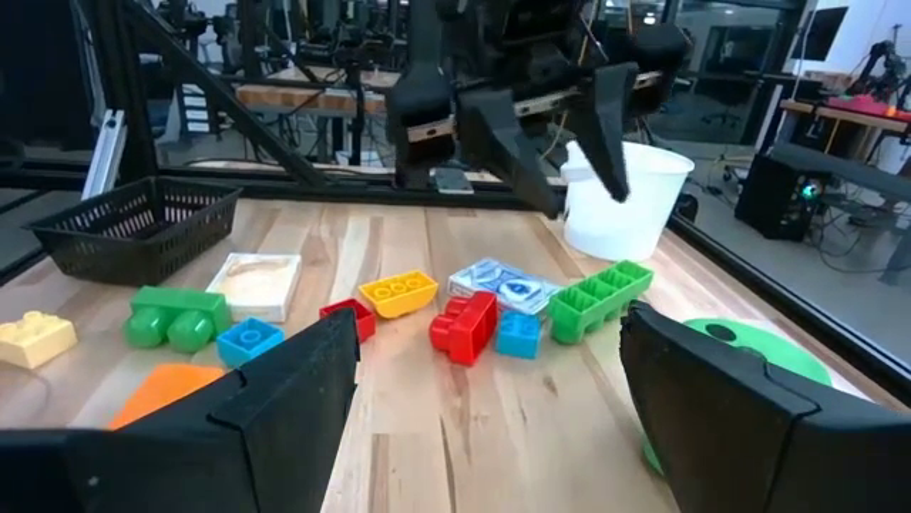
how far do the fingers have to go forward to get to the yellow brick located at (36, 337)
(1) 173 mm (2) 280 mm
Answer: (1) 173 mm
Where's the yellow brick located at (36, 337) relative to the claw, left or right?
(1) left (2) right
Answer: (1) left
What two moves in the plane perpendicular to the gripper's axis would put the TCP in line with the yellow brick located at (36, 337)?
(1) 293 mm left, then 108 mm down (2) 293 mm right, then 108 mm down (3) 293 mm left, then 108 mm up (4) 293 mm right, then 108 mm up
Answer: (1) 293 mm left, then 108 mm down
